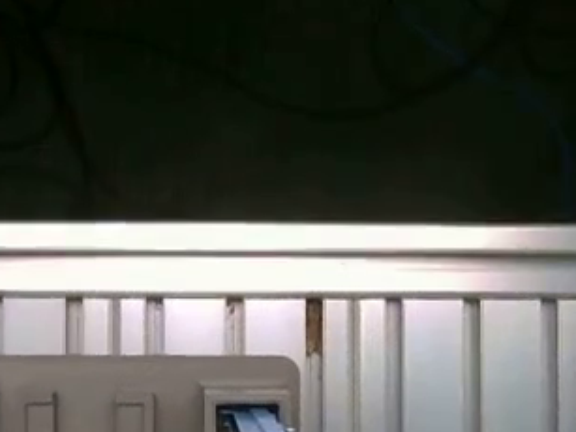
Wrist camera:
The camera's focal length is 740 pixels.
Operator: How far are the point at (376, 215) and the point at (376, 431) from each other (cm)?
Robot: 88.8
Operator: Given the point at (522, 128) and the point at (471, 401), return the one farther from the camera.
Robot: point at (522, 128)
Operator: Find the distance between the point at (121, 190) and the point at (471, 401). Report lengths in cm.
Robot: 90.9
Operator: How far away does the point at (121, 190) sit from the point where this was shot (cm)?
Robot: 119.8
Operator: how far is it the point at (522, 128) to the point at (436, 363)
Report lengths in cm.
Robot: 98.5
